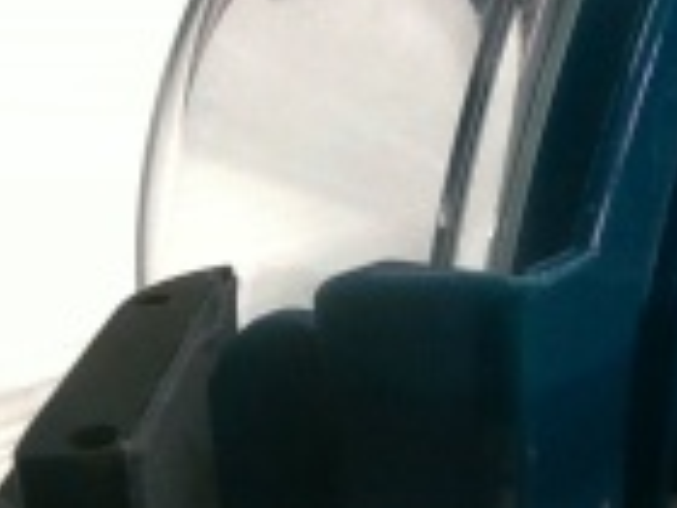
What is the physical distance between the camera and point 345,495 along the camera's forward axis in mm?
88

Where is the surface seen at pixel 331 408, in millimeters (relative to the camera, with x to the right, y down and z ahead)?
(-1, 13, 87)

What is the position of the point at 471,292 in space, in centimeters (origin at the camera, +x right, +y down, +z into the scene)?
(1.0, 0.3, 8.0)

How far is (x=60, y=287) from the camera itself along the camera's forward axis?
0.276 m

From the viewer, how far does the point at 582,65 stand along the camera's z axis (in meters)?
0.089

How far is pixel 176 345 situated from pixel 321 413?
1.4 cm

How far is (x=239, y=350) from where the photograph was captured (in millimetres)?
96

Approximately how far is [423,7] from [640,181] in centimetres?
3.8

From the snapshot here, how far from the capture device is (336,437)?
0.088m

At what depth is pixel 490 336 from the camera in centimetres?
8.0

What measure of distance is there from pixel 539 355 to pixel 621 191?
0.64 inches

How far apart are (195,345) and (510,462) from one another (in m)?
0.030

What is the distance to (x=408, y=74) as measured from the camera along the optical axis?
0.380ft

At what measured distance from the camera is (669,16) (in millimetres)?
87

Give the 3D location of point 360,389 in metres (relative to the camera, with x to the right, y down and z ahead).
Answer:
(0.002, 0.011, 0.086)

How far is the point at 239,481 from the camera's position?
0.097 m
